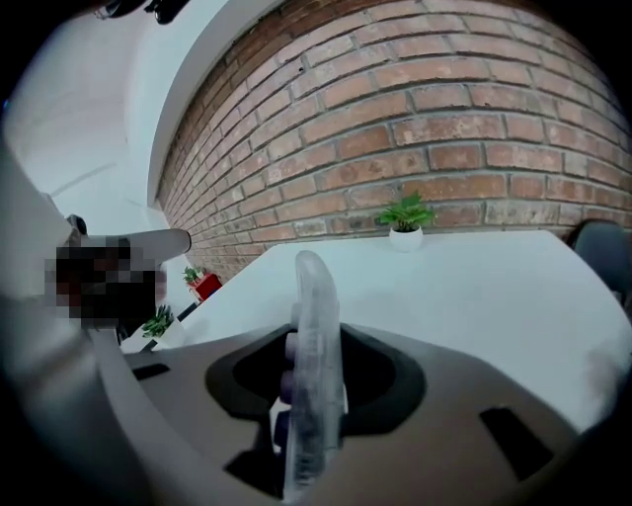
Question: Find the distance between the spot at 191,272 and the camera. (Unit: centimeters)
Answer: 107.9cm.

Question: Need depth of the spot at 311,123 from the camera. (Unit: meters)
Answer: 0.272m.

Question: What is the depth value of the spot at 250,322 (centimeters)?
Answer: 21.8cm.

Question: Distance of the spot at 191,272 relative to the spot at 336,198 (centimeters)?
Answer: 139.1cm.

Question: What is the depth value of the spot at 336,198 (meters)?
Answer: 0.342m.

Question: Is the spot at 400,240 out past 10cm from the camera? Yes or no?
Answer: Yes.

